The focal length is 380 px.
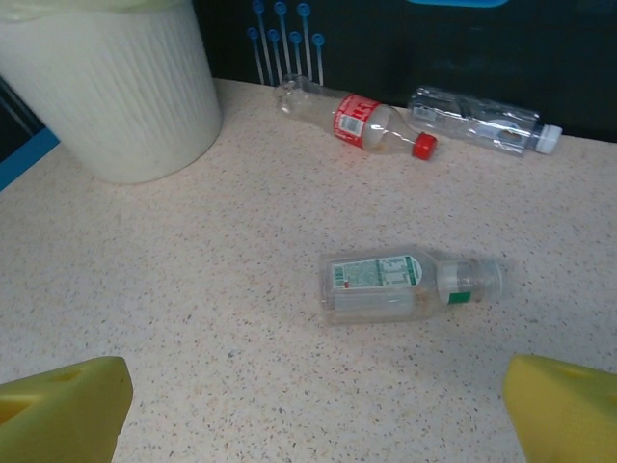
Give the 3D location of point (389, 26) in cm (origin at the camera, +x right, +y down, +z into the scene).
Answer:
(10.4, -27.1, 48.7)

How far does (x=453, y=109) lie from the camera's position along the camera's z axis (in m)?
0.47

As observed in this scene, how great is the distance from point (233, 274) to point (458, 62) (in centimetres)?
39.0

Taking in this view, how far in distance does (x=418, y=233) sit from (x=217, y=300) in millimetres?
230

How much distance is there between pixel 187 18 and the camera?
439 mm

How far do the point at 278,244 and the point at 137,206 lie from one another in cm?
20.7

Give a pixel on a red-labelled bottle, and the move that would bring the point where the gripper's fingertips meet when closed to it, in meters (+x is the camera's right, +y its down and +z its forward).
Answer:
(362,121), offset (0.063, -0.176, 0.374)

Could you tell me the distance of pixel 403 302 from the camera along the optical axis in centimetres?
32.5

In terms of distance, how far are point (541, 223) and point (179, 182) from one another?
0.45m

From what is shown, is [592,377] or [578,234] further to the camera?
[578,234]

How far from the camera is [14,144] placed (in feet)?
2.05

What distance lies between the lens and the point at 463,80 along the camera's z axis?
0.50m

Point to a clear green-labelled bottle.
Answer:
[405,283]

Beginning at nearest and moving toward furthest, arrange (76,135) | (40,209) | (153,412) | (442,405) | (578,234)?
(442,405) → (153,412) → (578,234) → (76,135) → (40,209)

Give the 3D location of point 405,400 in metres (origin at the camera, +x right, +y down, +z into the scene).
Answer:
(0.081, 0.140, 0.317)

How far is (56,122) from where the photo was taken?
44.5 cm

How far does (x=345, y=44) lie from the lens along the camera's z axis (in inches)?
20.88

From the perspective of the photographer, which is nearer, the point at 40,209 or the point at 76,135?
the point at 76,135

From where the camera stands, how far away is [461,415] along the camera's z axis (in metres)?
0.30
